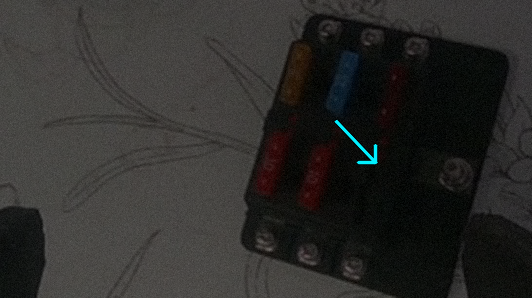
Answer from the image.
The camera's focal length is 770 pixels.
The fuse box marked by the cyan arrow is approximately 70 mm in width.
